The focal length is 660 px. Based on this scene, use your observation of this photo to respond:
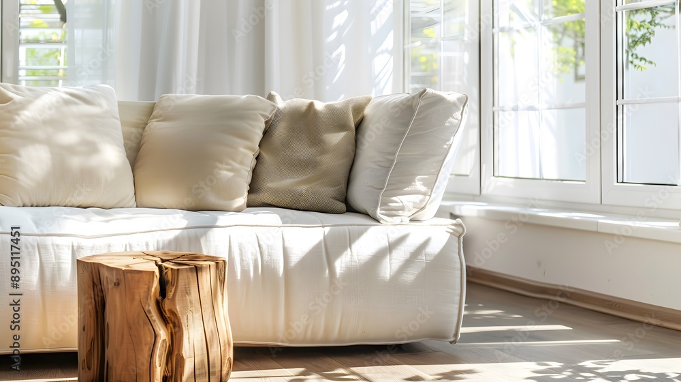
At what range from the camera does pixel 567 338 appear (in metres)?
2.32

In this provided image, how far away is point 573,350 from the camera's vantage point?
7.10 feet

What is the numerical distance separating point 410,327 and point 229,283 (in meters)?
0.61

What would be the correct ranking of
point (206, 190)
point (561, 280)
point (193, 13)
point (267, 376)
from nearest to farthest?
1. point (267, 376)
2. point (206, 190)
3. point (561, 280)
4. point (193, 13)

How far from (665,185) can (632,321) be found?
0.55 metres

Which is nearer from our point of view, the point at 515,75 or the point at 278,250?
the point at 278,250

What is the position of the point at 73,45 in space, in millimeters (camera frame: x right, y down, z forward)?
(-1378, -751, 3428)

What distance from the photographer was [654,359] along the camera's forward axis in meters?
2.05

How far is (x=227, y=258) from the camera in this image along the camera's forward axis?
78.7 inches

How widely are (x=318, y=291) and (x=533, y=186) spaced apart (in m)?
1.52

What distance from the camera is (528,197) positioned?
126 inches

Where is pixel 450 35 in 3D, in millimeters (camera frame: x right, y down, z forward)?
(599, -847, 3611)

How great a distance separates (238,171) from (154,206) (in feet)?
1.09

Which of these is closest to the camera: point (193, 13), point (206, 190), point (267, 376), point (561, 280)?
point (267, 376)

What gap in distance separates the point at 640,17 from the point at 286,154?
1529mm

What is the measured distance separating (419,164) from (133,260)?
997mm

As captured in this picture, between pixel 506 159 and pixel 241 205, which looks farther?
pixel 506 159

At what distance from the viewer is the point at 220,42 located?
368 centimetres

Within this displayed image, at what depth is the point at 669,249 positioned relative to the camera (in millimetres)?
2396

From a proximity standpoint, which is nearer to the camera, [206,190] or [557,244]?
[206,190]

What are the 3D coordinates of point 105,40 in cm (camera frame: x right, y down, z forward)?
(-123, -79, 348)

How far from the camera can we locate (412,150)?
7.32 ft

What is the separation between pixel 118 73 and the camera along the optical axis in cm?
344
